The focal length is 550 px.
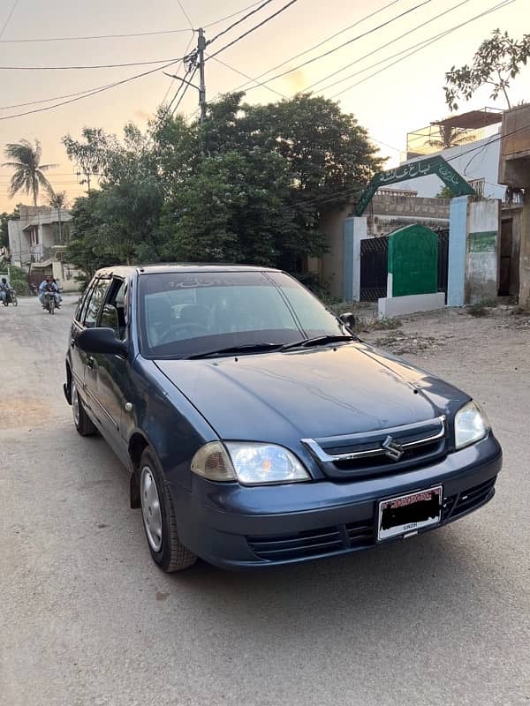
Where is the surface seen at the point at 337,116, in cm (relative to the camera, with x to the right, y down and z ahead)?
(259, -840, 1955)

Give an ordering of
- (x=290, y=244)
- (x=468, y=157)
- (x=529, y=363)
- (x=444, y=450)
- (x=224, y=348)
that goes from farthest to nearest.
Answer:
(x=468, y=157)
(x=290, y=244)
(x=529, y=363)
(x=224, y=348)
(x=444, y=450)

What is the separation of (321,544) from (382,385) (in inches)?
36.4

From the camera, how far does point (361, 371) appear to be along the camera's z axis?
10.0 feet

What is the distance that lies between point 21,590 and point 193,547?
102cm

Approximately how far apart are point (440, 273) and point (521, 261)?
3.73 meters

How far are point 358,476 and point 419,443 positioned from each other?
356mm

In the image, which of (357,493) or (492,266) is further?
(492,266)

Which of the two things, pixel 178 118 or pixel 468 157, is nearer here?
pixel 178 118

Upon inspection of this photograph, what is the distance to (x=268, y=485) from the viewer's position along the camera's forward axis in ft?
7.59

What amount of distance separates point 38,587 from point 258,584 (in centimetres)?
114

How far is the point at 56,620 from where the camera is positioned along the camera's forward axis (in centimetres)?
256

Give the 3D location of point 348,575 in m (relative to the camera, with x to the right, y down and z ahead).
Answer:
(0.43, 1.16, 2.86)

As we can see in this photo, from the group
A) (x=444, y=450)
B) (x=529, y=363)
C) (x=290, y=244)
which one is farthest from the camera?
(x=290, y=244)

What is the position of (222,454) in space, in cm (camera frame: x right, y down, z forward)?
(-18, 43, 236)

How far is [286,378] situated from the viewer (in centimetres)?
288

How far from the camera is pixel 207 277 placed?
3973mm

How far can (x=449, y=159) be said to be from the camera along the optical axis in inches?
954

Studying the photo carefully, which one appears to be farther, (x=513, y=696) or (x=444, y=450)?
(x=444, y=450)

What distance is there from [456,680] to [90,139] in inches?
888

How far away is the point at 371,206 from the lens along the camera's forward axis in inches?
803

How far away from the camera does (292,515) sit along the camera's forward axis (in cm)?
225

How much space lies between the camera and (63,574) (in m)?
2.96
